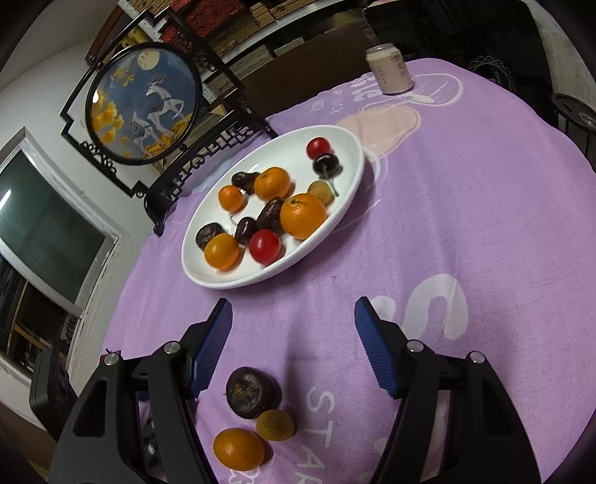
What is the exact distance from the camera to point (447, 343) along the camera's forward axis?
98mm

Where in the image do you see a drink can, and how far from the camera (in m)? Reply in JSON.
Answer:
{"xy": [389, 69], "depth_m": 0.273}

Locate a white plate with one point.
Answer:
[350,156]

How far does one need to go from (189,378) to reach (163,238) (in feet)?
1.67

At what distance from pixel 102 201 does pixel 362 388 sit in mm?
1533

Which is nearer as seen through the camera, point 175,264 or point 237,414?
point 237,414

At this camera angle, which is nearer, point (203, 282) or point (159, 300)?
point (203, 282)

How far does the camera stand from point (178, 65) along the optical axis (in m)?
0.34

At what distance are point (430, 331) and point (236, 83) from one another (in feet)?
1.79

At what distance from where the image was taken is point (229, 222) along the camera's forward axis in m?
0.31

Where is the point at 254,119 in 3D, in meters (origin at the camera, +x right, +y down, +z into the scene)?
(-0.090, -0.274, 0.452)

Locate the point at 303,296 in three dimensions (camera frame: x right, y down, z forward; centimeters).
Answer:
(0.7, 4.3, 18.4)

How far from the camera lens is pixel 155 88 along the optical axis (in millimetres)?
351

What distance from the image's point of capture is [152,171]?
4.337ft

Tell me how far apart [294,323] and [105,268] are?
1.42m

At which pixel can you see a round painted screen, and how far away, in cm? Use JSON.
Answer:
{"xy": [143, 102], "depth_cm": 36.1}

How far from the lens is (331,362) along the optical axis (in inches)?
5.45

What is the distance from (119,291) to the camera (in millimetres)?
1055

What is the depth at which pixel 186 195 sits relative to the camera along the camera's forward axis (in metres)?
0.56
